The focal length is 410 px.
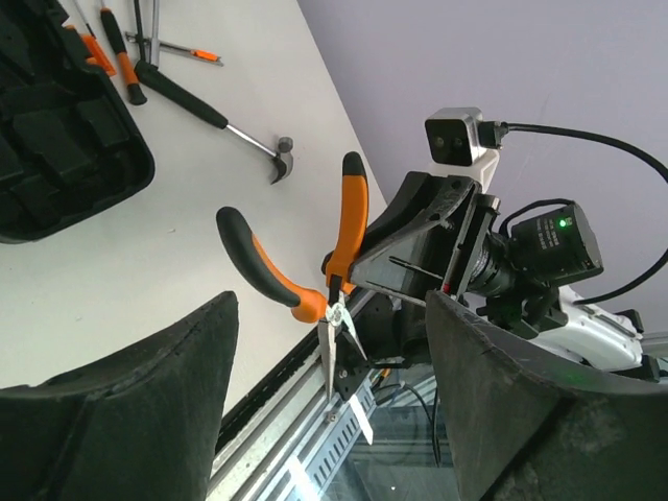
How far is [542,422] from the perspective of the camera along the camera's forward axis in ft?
0.22

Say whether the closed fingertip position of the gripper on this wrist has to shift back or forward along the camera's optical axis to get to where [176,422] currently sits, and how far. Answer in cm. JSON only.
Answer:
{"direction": "back", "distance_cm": 5.7}

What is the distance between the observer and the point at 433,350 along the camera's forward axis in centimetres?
13.9

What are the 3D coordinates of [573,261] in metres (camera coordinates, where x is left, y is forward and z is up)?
(-0.185, 0.315, -0.008)

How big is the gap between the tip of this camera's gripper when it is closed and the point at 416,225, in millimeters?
153

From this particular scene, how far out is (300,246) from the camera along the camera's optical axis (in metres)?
0.54

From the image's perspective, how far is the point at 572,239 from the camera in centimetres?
31.3

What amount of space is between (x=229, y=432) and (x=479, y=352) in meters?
0.35

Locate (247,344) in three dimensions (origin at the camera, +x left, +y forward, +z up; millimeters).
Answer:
(94, 427, -99)

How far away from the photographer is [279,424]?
1.410 feet

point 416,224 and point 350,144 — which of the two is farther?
point 350,144

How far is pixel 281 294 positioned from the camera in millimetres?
215

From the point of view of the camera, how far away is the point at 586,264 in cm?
31.3

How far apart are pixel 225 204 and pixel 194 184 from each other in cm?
4.1

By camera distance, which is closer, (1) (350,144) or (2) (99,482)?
(2) (99,482)

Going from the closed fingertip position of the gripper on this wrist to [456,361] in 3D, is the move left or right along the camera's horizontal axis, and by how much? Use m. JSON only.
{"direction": "right", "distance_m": 0.035}

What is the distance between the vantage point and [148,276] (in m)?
0.36

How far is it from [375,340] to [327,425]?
0.397ft

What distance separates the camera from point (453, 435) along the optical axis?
0.12m

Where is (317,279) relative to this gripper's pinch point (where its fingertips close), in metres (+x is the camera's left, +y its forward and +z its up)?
(0.024, 0.400, -0.019)

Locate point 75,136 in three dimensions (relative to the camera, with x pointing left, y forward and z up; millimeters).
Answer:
(205, 316, 90)

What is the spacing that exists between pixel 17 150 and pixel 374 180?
0.56 m

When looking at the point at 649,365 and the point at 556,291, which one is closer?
the point at 556,291

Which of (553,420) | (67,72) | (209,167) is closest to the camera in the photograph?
(553,420)

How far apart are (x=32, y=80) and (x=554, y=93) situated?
663mm

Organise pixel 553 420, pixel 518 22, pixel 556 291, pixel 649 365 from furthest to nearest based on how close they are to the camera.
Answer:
pixel 518 22 → pixel 649 365 → pixel 556 291 → pixel 553 420

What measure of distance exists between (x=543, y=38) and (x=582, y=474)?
0.70m
